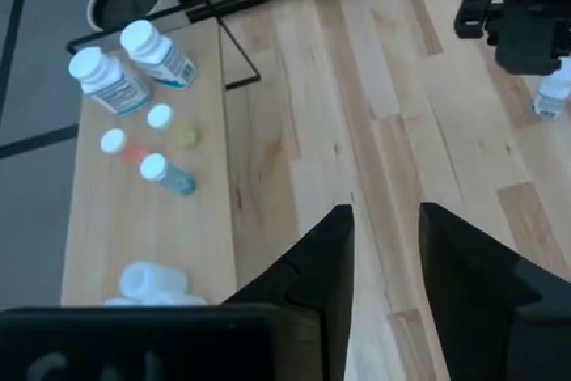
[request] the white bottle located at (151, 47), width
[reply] Around 4.6 centimetres, I'd say.
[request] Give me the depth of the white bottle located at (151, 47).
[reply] Roughly 46.7 centimetres.
